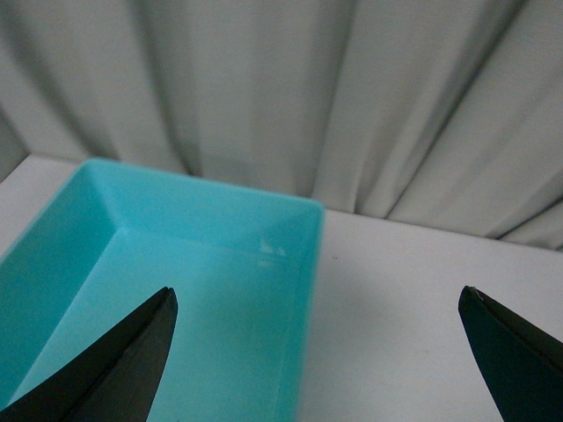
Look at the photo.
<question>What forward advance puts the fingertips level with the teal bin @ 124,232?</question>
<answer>26.6 centimeters</answer>
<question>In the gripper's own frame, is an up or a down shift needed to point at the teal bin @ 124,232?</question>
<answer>Down</answer>
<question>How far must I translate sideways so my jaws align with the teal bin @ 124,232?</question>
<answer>Left 19.1 centimeters</answer>
